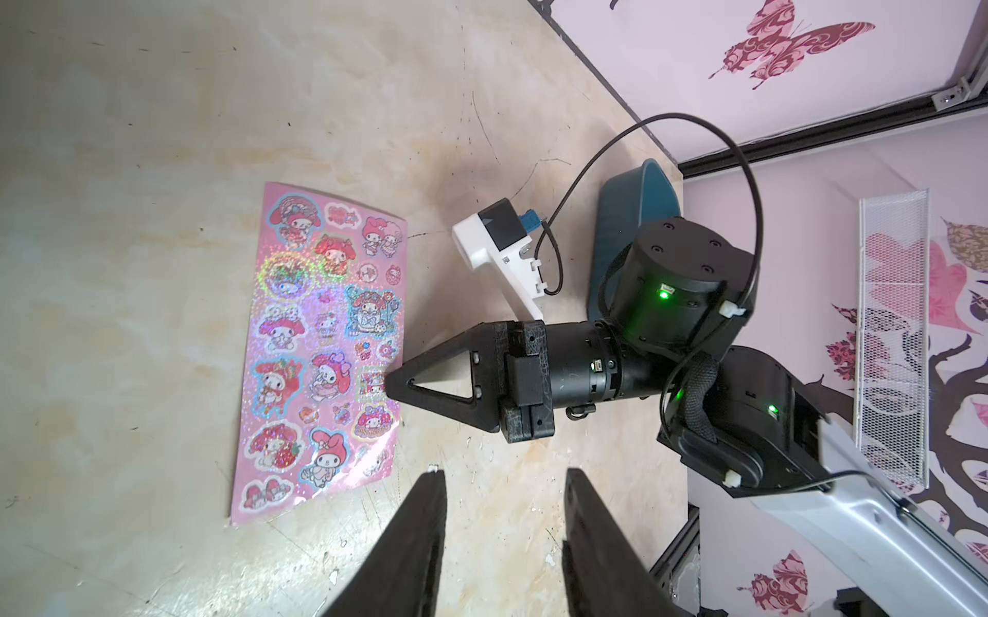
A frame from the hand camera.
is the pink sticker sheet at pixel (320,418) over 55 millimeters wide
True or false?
True.
